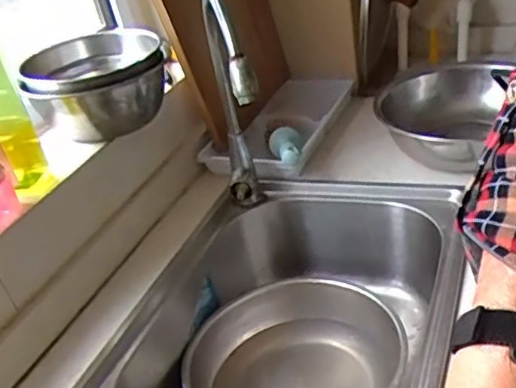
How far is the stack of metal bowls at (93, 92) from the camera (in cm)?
85.2
